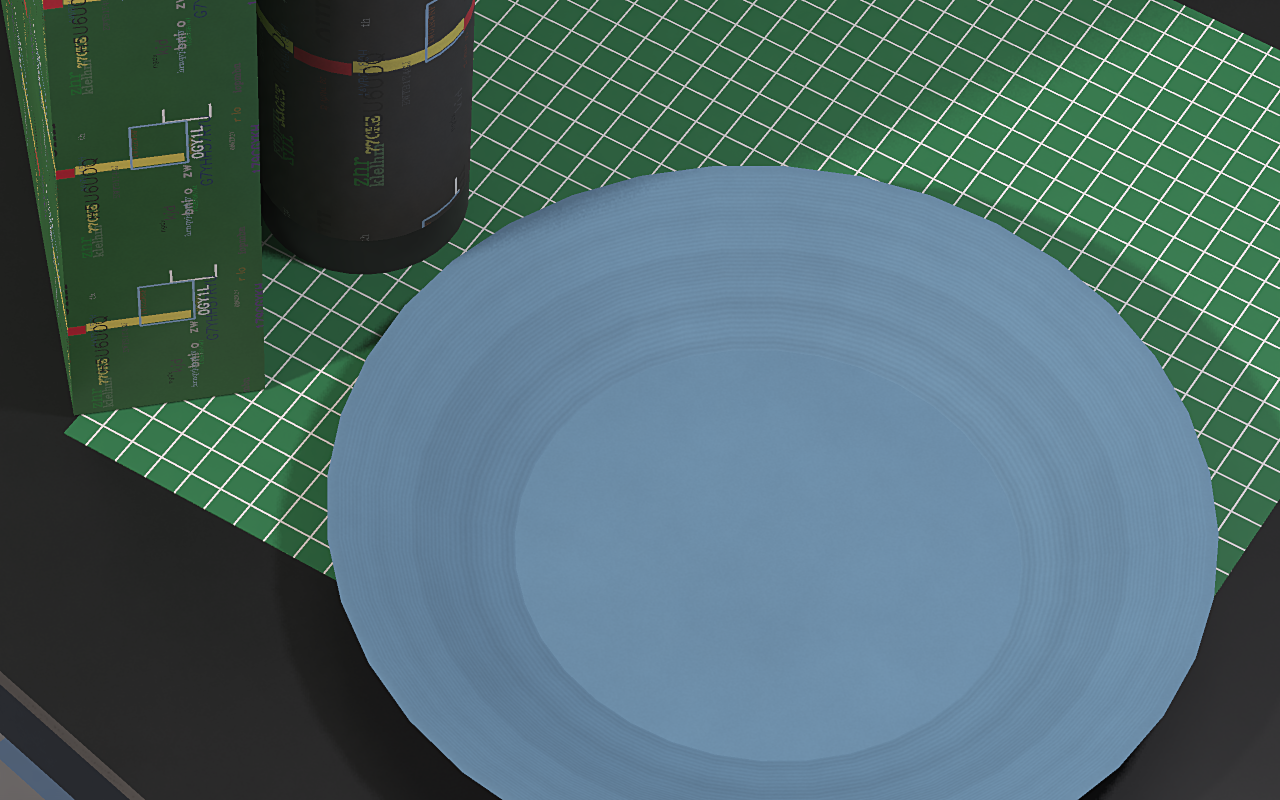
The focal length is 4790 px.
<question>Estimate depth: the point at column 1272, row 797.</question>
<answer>4.2 feet</answer>
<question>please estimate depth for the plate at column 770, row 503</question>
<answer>4.3 feet</answer>
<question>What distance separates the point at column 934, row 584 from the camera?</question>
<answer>4.3 feet</answer>
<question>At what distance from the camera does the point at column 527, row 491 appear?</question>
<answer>4.3 feet</answer>
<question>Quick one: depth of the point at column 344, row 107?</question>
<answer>4.3 feet</answer>
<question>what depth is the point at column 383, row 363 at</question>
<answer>4.3 feet</answer>
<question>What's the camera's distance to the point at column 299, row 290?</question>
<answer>4.5 feet</answer>
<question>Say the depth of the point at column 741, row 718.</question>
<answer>4.2 feet</answer>
